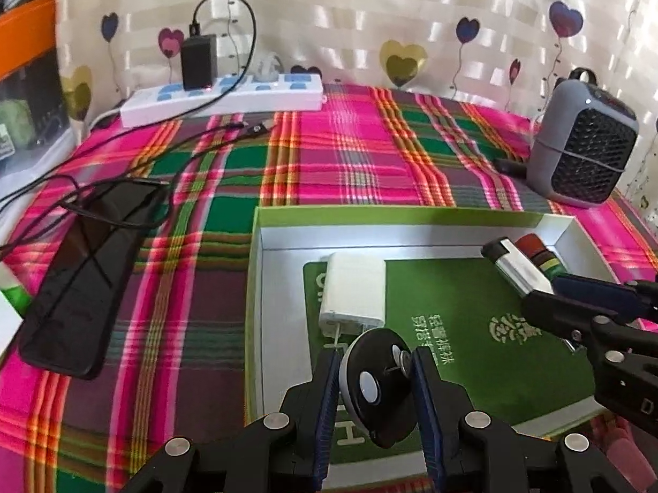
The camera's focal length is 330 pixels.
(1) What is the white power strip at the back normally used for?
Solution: It is used to supply electricity to several plugged-in devices at once.
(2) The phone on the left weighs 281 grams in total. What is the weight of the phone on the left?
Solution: 281 grams
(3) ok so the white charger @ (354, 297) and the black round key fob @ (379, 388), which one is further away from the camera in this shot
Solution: The white charger.
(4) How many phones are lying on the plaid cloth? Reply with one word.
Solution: One
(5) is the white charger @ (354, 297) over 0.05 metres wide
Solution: No.
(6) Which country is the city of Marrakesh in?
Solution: Morocco
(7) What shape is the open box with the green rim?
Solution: The open box is rectangular.
